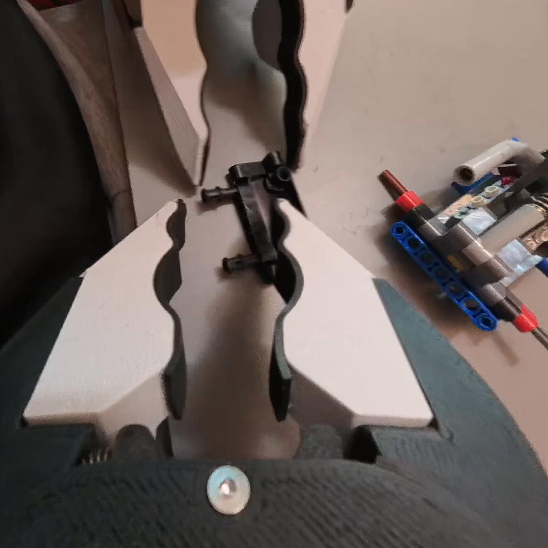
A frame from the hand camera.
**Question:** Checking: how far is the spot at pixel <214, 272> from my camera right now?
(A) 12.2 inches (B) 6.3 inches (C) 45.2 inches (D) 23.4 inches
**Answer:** B

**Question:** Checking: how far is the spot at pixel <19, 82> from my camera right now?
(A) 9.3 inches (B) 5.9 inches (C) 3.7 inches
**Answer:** B

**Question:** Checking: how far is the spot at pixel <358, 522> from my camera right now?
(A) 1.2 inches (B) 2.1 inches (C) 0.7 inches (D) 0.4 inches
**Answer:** B

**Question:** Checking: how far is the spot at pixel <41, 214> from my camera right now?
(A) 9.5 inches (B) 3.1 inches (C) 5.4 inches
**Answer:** C

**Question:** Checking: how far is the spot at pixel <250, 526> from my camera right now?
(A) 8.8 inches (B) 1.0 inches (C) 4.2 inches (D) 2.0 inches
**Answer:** D

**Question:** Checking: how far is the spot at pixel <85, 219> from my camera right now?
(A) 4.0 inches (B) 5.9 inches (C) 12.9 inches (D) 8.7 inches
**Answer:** B

